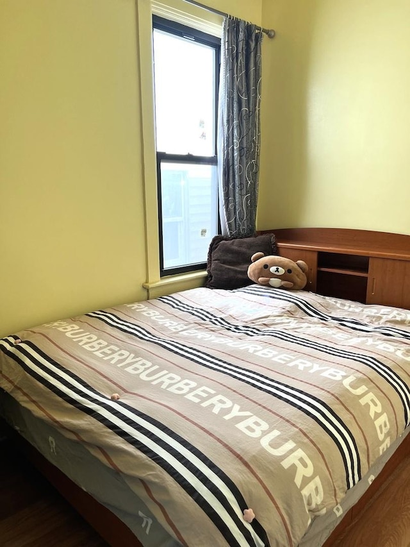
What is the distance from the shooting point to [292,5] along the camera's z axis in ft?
9.35

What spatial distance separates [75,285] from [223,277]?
994 mm

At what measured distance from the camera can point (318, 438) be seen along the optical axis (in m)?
1.17

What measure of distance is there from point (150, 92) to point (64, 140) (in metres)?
0.65

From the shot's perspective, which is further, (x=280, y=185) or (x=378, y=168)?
(x=280, y=185)

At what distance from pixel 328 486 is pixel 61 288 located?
1.63 metres

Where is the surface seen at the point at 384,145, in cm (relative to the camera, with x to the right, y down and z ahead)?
(113, -80, 254)

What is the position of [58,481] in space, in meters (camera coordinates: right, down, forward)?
(-0.57, 0.82, 1.58)

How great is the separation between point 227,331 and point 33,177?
1224 mm

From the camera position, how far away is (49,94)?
199 centimetres

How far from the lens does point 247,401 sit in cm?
128

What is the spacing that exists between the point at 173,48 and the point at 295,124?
1012mm

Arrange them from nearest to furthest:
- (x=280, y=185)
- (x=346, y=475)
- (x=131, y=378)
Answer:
(x=346, y=475) < (x=131, y=378) < (x=280, y=185)

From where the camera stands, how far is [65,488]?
5.03ft

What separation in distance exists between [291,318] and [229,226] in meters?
1.02

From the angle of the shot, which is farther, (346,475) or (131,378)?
(131,378)

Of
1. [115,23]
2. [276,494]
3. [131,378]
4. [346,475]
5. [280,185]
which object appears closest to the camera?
[276,494]

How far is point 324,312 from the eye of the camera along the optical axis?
2.26 m

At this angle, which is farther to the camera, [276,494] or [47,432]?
[47,432]

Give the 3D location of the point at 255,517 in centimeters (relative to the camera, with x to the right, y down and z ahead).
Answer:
(12, 58, 96)

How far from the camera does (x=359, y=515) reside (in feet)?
5.05

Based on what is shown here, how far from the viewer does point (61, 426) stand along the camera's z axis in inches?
52.9

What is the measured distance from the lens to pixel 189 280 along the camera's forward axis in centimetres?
285
